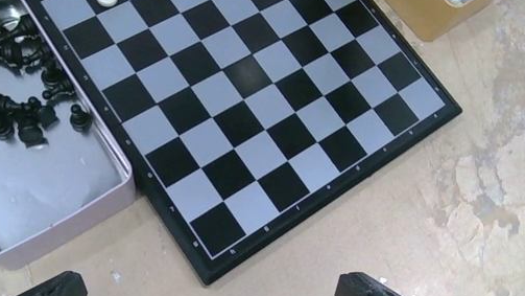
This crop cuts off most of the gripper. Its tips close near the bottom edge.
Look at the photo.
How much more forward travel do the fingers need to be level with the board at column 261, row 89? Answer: Roughly 24.5 cm.
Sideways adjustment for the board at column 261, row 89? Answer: 2.6 cm right or so.
